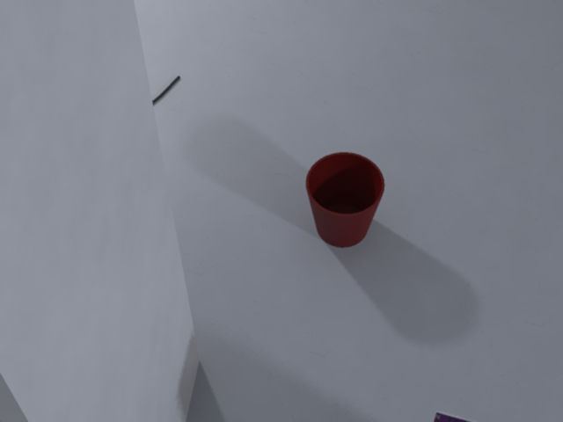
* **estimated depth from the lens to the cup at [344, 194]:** 122.5 centimeters
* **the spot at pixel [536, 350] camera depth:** 112.8 centimeters
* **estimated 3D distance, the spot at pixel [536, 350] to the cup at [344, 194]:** 29.2 centimeters
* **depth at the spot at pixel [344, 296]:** 116.9 centimeters
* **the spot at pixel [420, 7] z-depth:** 143.4 centimeters
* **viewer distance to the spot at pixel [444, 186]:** 125.6 centimeters
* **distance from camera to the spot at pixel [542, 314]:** 115.3 centimeters
